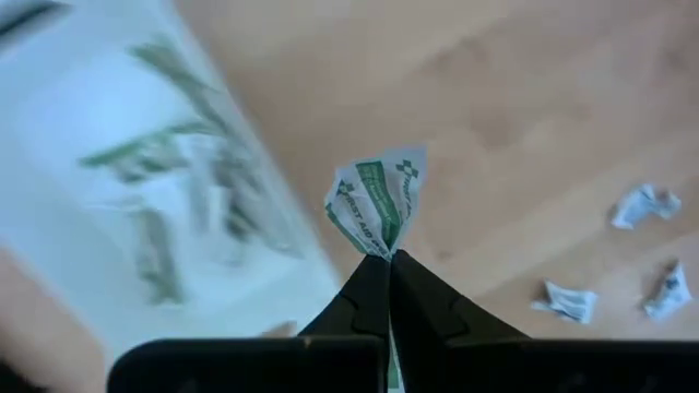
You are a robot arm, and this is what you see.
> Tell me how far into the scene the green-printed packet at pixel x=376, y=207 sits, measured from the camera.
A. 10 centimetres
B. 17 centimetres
A
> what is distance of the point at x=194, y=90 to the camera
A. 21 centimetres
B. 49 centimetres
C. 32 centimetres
A
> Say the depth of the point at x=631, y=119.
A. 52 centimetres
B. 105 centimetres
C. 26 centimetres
C
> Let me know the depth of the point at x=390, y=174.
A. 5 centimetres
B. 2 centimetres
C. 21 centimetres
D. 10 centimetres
D
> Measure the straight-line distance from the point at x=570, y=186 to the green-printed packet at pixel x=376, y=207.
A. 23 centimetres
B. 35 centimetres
A
